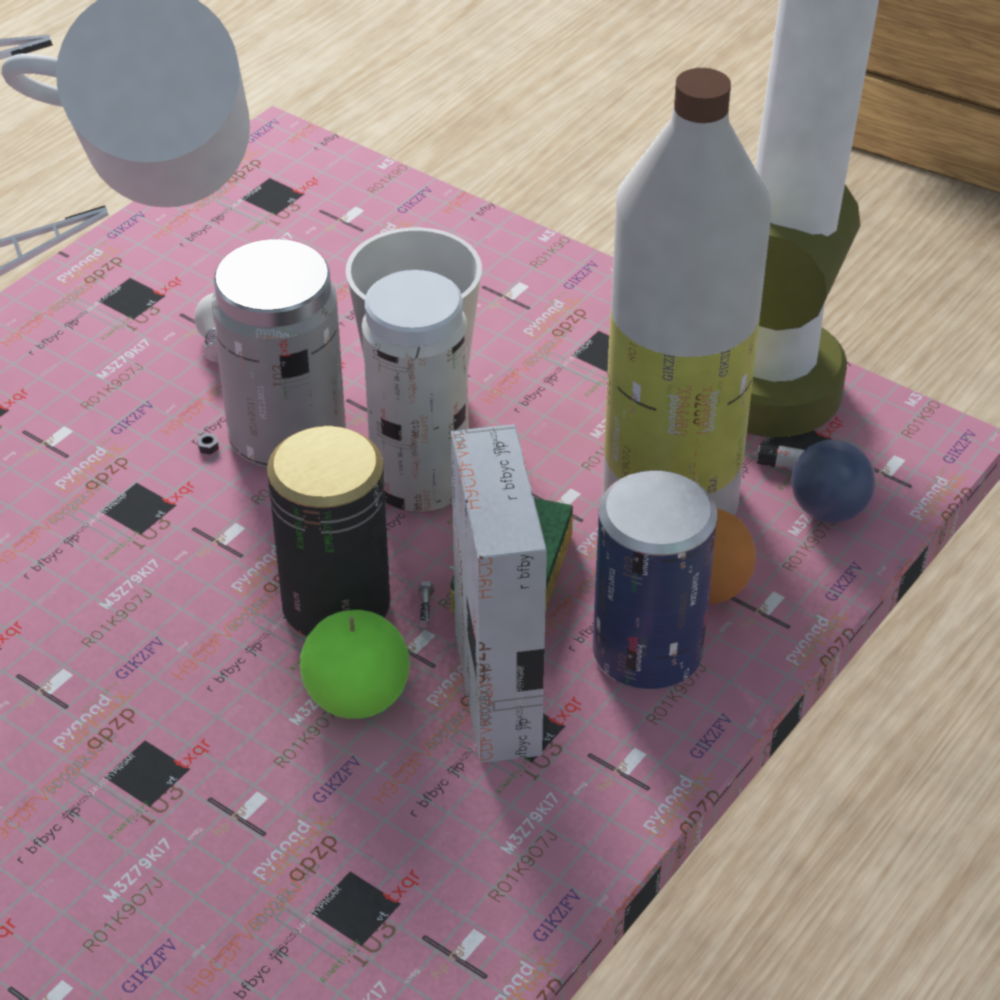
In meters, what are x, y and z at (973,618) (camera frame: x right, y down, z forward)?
(0.551, 0.138, 2.412)

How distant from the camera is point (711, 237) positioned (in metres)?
1.14

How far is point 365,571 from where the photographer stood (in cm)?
120.8

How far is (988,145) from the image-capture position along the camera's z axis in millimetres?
2953

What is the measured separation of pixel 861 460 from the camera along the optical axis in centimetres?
129.0

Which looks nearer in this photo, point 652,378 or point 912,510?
point 652,378

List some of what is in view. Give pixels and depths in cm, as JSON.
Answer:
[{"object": "nut", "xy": [207, 443], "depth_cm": 137.1}, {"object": "bottle", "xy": [686, 298], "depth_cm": 116.6}]

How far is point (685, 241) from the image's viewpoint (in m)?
1.14

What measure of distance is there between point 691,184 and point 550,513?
248 mm

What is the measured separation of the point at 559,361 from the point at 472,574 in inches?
14.19

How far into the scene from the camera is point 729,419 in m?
1.24

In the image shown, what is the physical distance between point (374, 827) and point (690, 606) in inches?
8.50

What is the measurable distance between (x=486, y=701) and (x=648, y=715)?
11.4 centimetres

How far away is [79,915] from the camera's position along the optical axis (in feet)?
3.63

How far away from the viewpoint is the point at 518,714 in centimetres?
115.4

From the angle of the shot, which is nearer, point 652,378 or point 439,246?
point 652,378

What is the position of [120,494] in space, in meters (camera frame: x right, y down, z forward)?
(-0.244, -0.004, 1.336)

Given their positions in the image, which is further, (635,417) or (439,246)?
(439,246)
